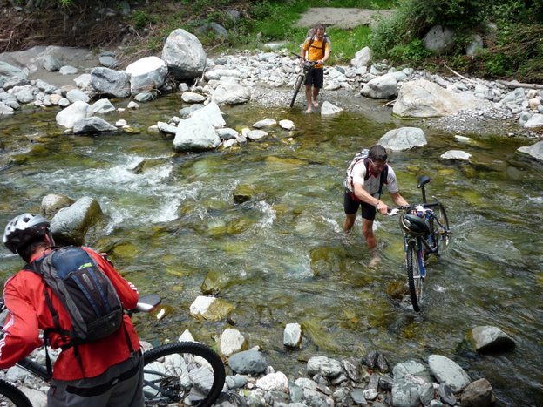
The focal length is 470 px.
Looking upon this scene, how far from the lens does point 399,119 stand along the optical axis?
13.9m

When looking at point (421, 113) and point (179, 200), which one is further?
point (421, 113)

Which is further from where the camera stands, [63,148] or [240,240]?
[63,148]

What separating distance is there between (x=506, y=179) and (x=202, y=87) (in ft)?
34.7

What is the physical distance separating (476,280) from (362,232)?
1982 millimetres

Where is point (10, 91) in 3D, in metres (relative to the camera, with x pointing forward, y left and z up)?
(16.63, 9.24, 3.95)

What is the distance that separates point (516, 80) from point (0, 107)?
16.2 meters

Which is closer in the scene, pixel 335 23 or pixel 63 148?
pixel 63 148

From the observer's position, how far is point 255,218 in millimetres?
8605

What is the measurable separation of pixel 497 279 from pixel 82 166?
889 centimetres

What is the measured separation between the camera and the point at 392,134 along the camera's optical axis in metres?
11.8

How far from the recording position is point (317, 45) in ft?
43.8

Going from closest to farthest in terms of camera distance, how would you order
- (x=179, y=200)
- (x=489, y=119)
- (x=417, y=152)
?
(x=179, y=200)
(x=417, y=152)
(x=489, y=119)

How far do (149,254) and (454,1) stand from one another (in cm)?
1343

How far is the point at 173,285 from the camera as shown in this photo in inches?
265

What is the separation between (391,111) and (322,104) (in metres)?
2.14

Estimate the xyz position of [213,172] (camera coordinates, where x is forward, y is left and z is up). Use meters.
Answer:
(10.46, 1.27, 0.67)

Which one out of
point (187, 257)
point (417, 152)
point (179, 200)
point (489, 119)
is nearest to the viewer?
point (187, 257)

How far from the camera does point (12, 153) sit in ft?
38.1

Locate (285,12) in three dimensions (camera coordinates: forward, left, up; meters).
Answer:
(22.82, -0.66, 9.16)

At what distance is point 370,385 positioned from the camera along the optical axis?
16.0 ft

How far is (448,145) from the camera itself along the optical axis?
11.7 m

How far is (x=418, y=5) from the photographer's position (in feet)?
53.6
